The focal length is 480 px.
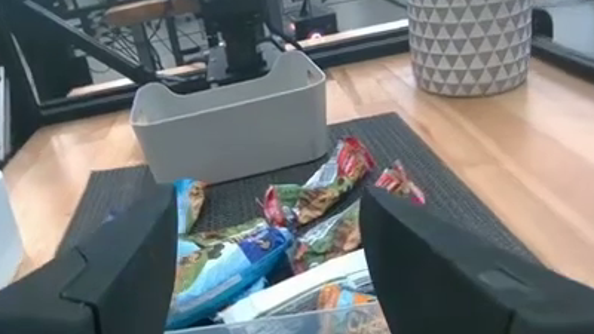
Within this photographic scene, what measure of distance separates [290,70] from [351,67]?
198 millimetres

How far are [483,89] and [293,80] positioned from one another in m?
0.21

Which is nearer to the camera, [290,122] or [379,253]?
[379,253]

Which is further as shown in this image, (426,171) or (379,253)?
(426,171)

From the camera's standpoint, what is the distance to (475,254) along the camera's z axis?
0.08 meters

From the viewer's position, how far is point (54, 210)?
18.98 inches

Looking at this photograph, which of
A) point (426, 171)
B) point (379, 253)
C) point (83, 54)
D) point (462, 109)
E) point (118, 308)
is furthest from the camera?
point (83, 54)

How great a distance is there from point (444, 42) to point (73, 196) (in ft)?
1.46

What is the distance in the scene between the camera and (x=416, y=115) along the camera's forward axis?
557 millimetres

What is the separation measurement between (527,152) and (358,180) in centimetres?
14.9

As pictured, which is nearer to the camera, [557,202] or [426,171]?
[557,202]

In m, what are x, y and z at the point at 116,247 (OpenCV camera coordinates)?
(-0.028, 0.012, 0.072)

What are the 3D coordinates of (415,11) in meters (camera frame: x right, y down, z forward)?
(0.136, -0.183, 0.573)

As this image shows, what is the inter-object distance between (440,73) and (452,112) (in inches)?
2.20

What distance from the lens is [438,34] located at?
0.56 m

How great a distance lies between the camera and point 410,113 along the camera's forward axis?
0.56 m

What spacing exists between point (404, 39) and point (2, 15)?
1.996 feet

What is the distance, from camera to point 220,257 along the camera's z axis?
1.039ft

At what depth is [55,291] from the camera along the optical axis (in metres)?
0.06

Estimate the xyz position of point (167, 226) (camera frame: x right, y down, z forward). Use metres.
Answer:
(-0.023, 0.011, 0.086)

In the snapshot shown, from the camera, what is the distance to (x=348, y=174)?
433 millimetres

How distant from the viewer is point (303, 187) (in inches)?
16.79

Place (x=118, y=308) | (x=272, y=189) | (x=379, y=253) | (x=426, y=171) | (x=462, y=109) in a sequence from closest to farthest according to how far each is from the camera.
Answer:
(x=118, y=308)
(x=379, y=253)
(x=272, y=189)
(x=426, y=171)
(x=462, y=109)
